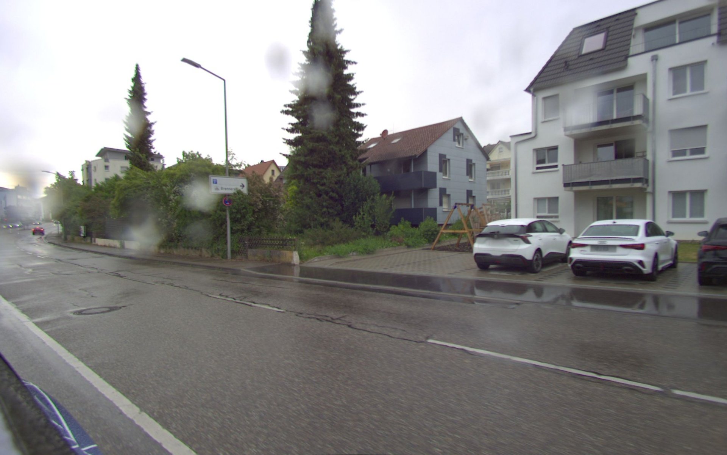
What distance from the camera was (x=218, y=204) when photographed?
19.6 metres

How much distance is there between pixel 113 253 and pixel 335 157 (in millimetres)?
17154

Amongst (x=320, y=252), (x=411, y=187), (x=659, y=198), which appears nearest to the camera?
(x=320, y=252)

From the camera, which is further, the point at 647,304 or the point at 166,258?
the point at 166,258

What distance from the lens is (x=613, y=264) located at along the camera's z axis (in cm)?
874

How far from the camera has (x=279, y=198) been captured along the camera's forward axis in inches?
787

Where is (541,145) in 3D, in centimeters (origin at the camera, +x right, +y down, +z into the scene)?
(1061, -454, 2179)

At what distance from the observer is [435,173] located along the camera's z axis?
2858 centimetres

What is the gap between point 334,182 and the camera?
23457mm

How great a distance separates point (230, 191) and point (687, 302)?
16.4 metres

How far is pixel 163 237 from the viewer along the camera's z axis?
23.5 metres

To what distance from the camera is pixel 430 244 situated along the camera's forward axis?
69.6 feet

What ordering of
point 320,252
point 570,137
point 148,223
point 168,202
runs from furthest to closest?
point 148,223 → point 168,202 → point 570,137 → point 320,252

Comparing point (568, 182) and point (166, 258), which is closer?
point (568, 182)

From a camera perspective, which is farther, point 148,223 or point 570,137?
point 148,223

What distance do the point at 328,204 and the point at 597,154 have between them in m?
15.5

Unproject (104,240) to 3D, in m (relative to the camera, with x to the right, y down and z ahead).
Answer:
(-22.75, 1.27, 33.89)

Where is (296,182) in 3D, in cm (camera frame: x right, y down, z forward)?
(-481, -330, 2965)

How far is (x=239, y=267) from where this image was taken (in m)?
14.8

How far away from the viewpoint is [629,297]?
27.5ft

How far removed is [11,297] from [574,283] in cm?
1342

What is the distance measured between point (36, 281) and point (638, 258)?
17296 millimetres

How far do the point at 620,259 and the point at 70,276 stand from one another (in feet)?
56.7
